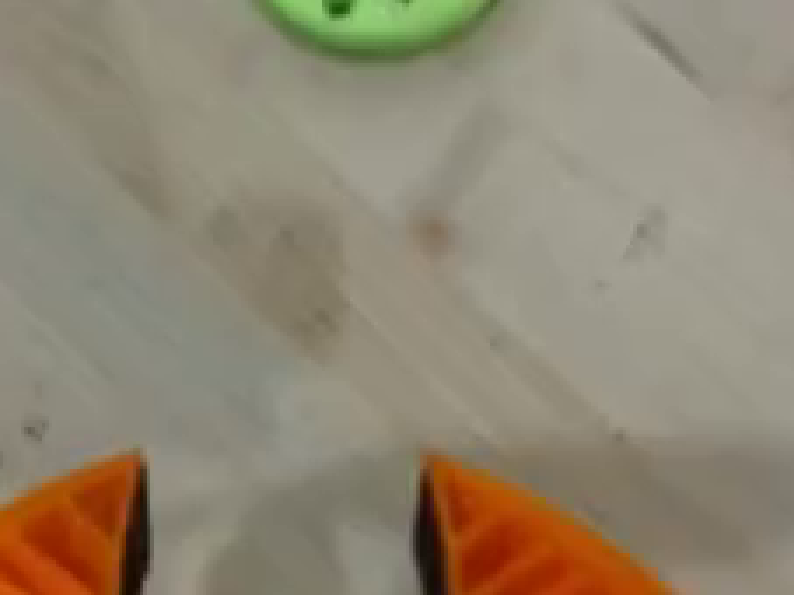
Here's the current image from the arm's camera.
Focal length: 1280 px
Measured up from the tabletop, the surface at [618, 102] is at 0.0cm.
